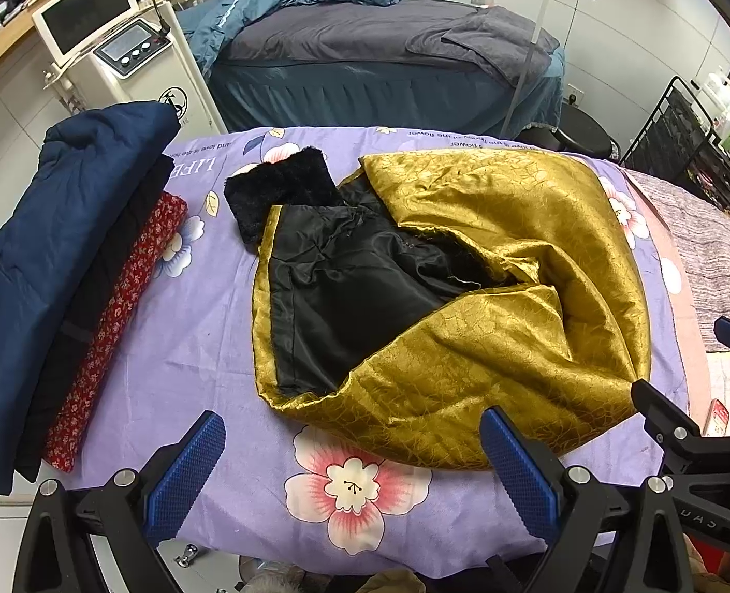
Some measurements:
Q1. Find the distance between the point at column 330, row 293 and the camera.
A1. 0.344 metres

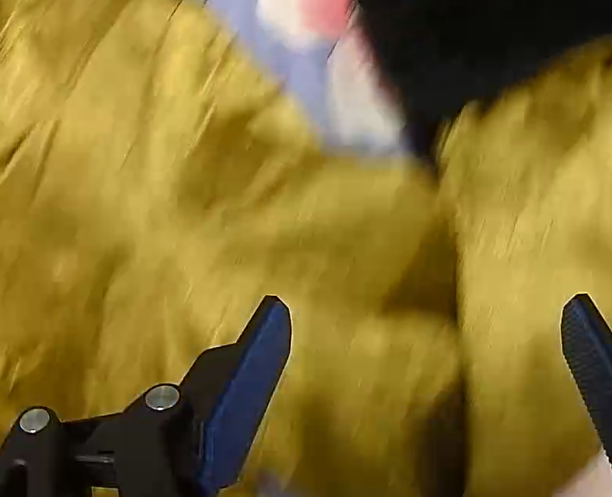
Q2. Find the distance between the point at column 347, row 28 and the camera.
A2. 0.271 metres

